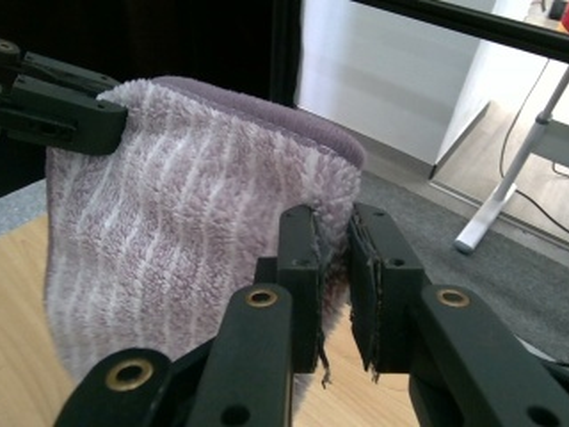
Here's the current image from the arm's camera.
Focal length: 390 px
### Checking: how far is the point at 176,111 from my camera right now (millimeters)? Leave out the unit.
154

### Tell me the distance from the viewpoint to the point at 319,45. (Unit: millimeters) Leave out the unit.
1617

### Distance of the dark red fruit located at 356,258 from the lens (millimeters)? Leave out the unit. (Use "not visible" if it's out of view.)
not visible

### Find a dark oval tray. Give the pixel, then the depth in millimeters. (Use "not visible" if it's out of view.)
not visible

